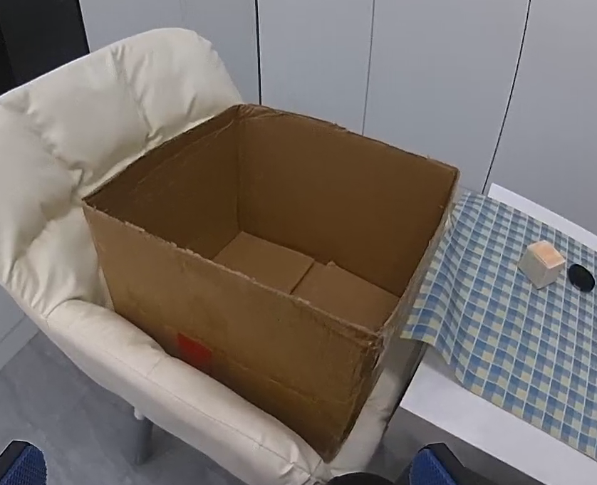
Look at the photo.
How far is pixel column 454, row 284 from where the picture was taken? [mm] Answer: approximately 583 mm
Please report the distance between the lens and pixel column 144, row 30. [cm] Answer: approximately 106.3 cm
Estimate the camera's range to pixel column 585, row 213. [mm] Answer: approximately 1324 mm
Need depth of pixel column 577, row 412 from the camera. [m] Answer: approximately 0.457 m
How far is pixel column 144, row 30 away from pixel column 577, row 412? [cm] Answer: approximately 125.7 cm
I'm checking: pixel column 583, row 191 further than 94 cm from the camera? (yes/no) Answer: yes
